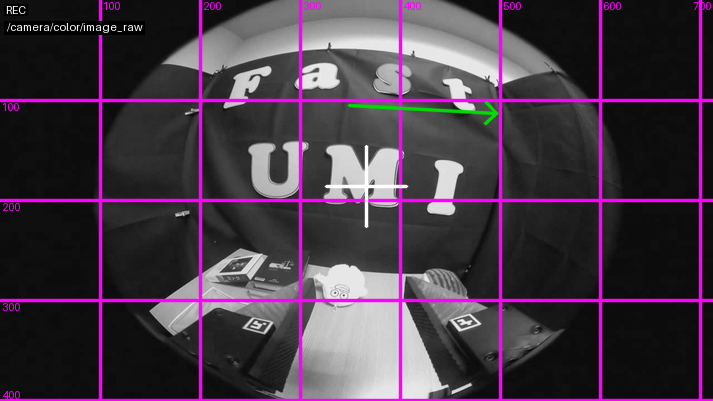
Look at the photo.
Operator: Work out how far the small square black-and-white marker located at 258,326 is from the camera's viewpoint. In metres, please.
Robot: 0.060
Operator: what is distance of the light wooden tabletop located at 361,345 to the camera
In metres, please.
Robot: 0.373
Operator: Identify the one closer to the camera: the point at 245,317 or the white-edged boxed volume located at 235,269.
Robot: point at 245,317
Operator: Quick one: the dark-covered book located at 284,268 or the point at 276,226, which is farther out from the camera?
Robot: point at 276,226
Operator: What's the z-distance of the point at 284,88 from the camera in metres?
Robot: 0.699
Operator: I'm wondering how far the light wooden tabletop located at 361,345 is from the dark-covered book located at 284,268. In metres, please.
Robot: 0.400
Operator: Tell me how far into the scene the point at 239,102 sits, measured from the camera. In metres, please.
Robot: 0.712
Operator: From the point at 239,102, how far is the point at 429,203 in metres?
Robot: 1.261
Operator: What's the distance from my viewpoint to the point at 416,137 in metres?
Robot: 0.768
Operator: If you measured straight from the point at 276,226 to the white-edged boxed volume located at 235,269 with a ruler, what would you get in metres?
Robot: 0.372
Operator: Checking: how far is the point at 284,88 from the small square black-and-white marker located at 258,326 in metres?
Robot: 1.078
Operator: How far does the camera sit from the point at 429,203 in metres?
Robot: 0.844
